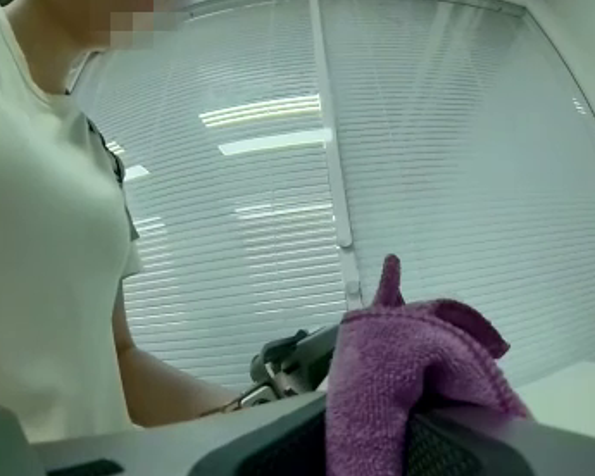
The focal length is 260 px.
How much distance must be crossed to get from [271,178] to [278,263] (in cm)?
22.6

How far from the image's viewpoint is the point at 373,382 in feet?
0.205

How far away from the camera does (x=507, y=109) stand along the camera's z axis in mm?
657

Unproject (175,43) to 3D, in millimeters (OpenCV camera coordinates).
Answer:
(-535, -783, 944)

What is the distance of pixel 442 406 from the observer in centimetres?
6.5

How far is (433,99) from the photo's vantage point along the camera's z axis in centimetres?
70.4

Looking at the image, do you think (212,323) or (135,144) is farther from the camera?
(135,144)

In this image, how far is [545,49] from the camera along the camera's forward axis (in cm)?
70.4

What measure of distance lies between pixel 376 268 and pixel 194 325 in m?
0.477

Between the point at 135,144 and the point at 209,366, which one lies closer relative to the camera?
the point at 209,366

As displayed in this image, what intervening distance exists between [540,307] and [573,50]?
1275 millimetres

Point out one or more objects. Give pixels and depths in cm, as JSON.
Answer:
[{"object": "cloth", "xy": [385, 418], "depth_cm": 5.9}]

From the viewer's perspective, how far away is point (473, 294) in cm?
54.6

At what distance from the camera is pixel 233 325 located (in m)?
0.623

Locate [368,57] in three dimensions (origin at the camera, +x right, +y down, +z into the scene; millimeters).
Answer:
(210, -622, 779)

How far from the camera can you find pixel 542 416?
0.281m

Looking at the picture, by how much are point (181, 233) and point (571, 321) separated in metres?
1.143

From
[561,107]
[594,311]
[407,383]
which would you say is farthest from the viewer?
[561,107]
